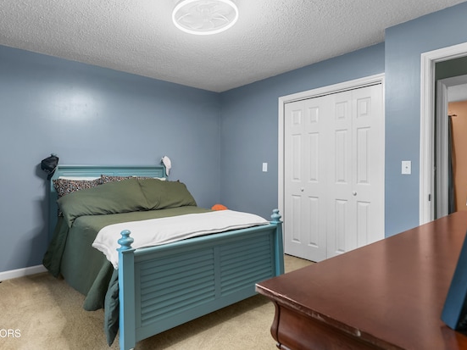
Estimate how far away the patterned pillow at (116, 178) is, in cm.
326.8
